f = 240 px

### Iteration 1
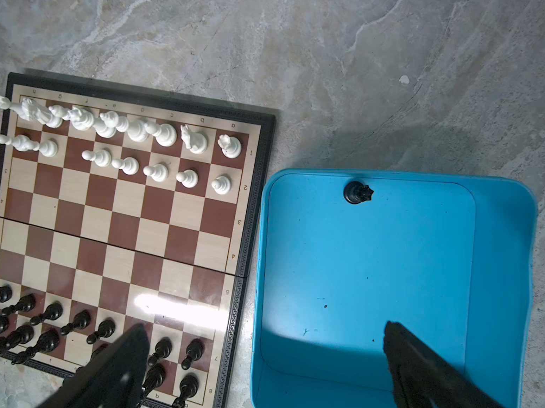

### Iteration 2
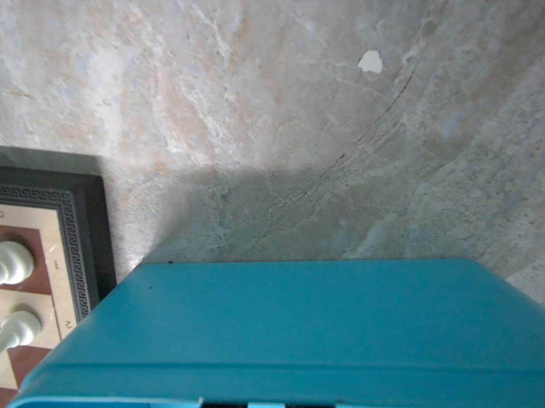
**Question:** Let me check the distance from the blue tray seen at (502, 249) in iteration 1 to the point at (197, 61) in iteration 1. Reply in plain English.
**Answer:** 304 mm or so.

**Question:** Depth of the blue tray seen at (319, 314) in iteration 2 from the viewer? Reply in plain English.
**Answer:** Approximately 78 mm.

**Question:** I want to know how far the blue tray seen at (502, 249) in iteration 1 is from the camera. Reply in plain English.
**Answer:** I'd estimate 184 mm.

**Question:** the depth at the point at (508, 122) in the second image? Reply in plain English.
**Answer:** Looks like 92 mm.

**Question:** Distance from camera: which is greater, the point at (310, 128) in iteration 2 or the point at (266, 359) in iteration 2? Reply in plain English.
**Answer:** The point at (310, 128) in iteration 2, it's more distant.

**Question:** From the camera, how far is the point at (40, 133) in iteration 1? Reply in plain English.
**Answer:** That's 239 mm.

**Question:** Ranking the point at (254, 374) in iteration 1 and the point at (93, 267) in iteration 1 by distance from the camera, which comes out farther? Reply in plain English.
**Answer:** The point at (93, 267) in iteration 1 sits farther back.

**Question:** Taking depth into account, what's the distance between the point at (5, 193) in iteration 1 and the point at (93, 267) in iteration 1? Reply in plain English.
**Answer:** About 126 mm, straight-line.

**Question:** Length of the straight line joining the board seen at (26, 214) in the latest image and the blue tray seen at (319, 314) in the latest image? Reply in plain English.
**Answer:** Close to 124 mm.

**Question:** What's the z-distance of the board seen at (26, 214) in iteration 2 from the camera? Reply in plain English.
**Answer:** Approximately 97 mm.

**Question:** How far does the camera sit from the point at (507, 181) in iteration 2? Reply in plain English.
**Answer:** I'd say 98 mm.

